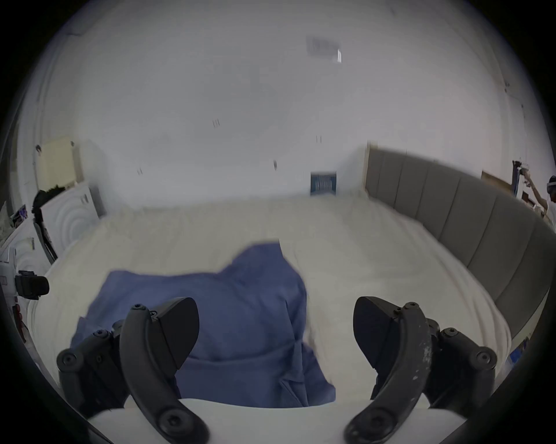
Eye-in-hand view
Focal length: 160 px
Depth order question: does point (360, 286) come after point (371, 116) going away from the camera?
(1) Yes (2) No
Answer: (2) No
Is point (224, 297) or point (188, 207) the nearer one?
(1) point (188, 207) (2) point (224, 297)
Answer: (2) point (224, 297)
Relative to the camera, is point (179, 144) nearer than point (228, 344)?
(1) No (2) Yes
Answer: (1) No
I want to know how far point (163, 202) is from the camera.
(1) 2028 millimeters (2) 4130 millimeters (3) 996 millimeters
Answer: (3) 996 millimeters
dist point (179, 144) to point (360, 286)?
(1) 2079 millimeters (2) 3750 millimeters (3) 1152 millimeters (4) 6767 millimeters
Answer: (3) 1152 millimeters
